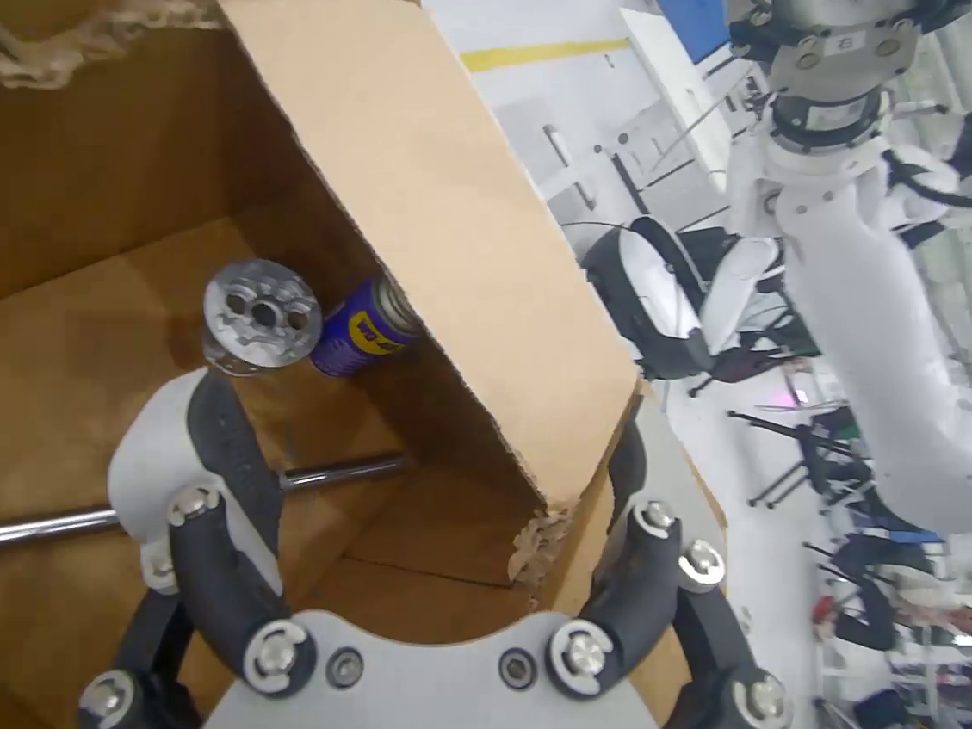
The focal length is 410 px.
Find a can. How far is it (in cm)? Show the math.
Position in the image: (374, 323)
Endpoints: (340, 305), (379, 359)
Apparent size = sqrt((379 - 340)**2 + (359 - 305)**2) = 67 px
Physical size ~ 3.9 cm
Depth = focal length * physical size / apparent size = 410 * 3.9 / 67 = 23.9 cm
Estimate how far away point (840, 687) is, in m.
2.610
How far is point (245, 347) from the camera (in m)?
0.212
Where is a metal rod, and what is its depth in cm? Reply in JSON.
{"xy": [306, 478], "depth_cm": 25.1}
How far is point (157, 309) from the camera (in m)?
0.228
